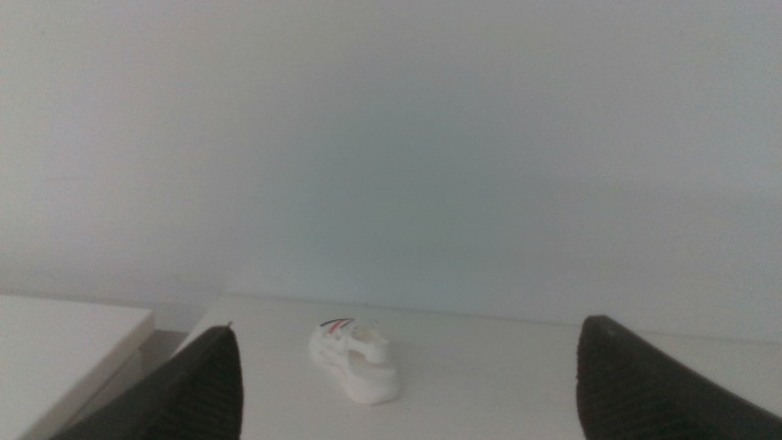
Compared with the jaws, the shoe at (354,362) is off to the left.
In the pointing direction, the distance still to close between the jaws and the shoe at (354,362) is 0.33 meters.
